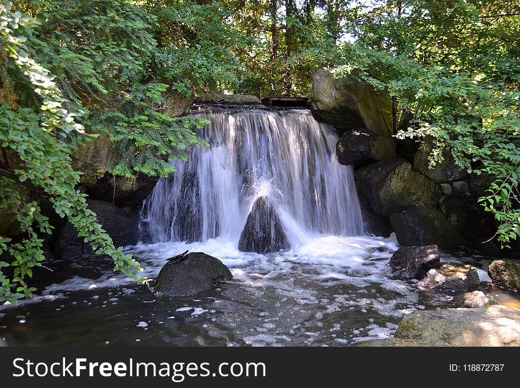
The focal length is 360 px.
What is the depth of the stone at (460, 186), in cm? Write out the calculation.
Endpoints: (451, 186), (469, 186)
True size ≈ 39.3 cm
Apparent size = 469 - 451 = 18 px
Depth = focal length × true size / apparent size = 360 × 39.3 / 18 = 786.0 cm
